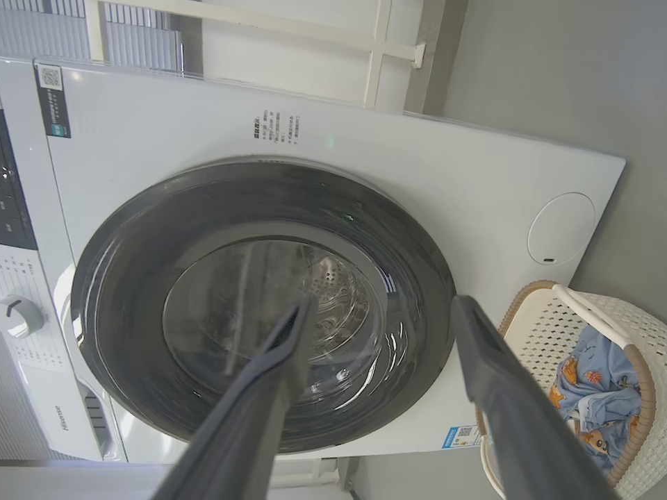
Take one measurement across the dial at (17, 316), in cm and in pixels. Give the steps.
True size ≈ 5.1 cm
Endpoints: (6, 296), (28, 335)
Apparent size = √((28 - 6)² + (335 - 296)²) = 45 px
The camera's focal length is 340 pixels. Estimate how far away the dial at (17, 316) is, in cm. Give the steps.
Depth = focal length × true size / apparent size = 340 × 5.1 / 45 = 38.5 cm
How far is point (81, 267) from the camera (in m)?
0.338
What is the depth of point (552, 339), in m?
0.494
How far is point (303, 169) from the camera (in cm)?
32.0
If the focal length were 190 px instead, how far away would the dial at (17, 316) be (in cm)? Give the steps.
Depth = focal length × true size / apparent size = 190 × 5.1 / 45 = 21.5 cm
